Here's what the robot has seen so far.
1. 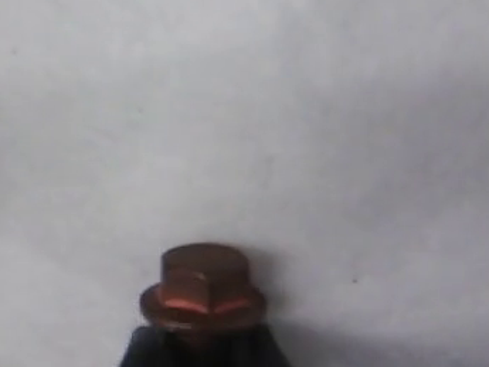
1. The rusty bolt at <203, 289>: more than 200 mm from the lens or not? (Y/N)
N
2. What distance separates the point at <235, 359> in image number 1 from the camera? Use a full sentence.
Looking through the camera, the point at <235, 359> in image number 1 is about 95 mm away.
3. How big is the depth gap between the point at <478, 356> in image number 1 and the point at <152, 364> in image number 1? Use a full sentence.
The front-to-back separation from the point at <152, 364> in image number 1 back to the point at <478, 356> in image number 1 is 24 mm.
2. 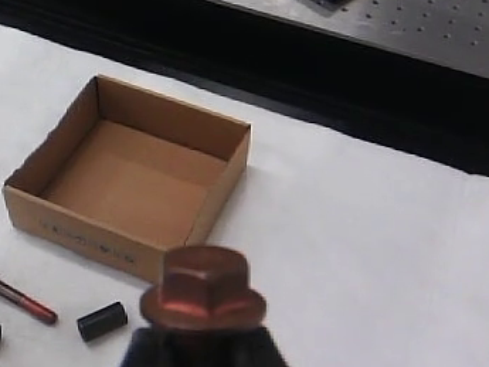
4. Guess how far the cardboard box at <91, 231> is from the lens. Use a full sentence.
The cardboard box at <91, 231> appears at a camera distance of 526 mm.
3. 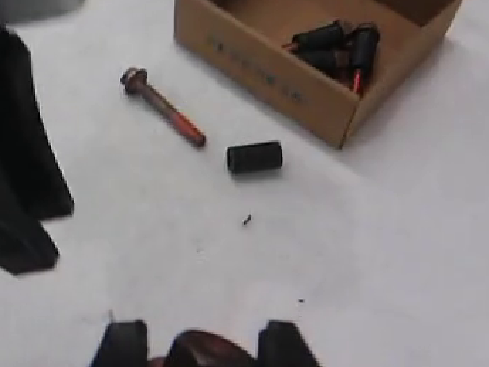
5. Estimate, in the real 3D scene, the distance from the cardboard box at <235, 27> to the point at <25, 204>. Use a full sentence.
Going straight from the cardboard box at <235, 27> to the point at <25, 204> covers 263 mm.
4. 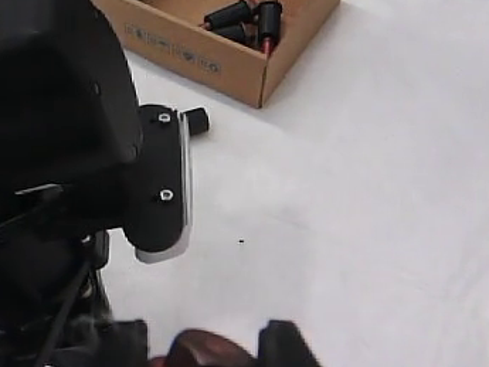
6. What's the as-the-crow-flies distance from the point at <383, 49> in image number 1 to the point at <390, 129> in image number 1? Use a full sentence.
The point at <383, 49> in image number 1 and the point at <390, 129> in image number 1 sit about 13 mm from each other.
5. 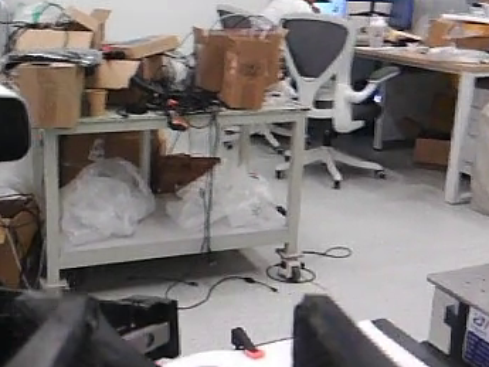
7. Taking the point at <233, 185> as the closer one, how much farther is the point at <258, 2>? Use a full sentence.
The difference in camera distance, the point at <258, 2> minus the point at <233, 185>, is 1662 mm.
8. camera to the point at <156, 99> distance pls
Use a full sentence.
The depth at the point at <156, 99> is 2492 mm.
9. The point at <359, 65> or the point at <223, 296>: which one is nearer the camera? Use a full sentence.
When the point at <359, 65> and the point at <223, 296> are compared by distance to the camera, the closer is the point at <223, 296>.
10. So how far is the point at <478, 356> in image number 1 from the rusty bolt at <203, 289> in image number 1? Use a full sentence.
The point at <478, 356> in image number 1 and the rusty bolt at <203, 289> in image number 1 are 47 mm apart.
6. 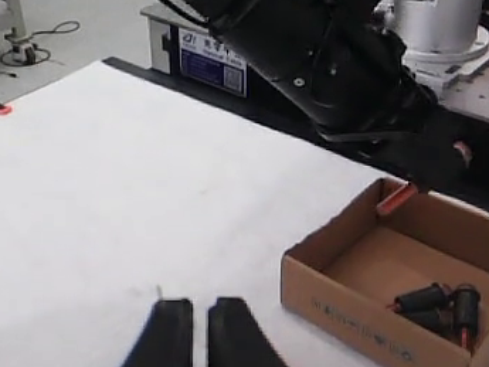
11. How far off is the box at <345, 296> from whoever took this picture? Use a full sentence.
The box at <345, 296> sits 506 mm from the camera.
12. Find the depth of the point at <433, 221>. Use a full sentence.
The point at <433, 221> appears at a camera distance of 609 mm.
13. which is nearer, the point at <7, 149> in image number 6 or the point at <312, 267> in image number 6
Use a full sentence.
For the point at <7, 149> in image number 6 versus the point at <312, 267> in image number 6, closer to the camera is the point at <312, 267> in image number 6.
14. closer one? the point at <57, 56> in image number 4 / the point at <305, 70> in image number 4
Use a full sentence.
The point at <57, 56> in image number 4 and the point at <305, 70> in image number 4 differ in depth, and the closer of them is the point at <57, 56> in image number 4.
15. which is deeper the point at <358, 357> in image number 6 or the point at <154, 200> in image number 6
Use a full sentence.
Of the point at <358, 357> in image number 6 and the point at <154, 200> in image number 6, the more distant from the viewpoint is the point at <154, 200> in image number 6.
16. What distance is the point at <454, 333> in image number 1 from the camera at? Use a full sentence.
The z-distance from the camera to the point at <454, 333> in image number 1 is 115 mm.
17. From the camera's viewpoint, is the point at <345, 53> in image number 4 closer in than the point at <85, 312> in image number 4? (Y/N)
N
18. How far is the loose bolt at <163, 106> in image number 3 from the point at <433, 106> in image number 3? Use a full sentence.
A string stretched from the loose bolt at <163, 106> in image number 3 to the point at <433, 106> in image number 3 would measure 199 mm.
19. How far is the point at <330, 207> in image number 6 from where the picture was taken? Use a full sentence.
The distance from the camera to the point at <330, 207> in image number 6 is 675 mm.
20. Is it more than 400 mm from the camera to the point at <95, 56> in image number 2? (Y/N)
Y
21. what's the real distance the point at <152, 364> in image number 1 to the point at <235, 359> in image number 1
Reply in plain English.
Straight-line distance, the point at <152, 364> in image number 1 to the point at <235, 359> in image number 1: 12 mm.
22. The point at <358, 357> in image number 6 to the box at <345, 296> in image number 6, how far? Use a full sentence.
The real-world distance between the point at <358, 357> in image number 6 and the box at <345, 296> in image number 6 is approximately 52 mm.
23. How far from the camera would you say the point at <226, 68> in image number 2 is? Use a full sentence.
The depth at the point at <226, 68> in image number 2 is 717 mm.
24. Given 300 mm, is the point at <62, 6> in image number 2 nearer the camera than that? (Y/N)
N
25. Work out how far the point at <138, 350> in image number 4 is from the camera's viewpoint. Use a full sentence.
Along the camera's viewing axis, the point at <138, 350> in image number 4 is 97 mm out.
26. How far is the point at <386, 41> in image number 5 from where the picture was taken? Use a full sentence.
The point at <386, 41> in image number 5 lies at roughly 4266 mm from the camera.
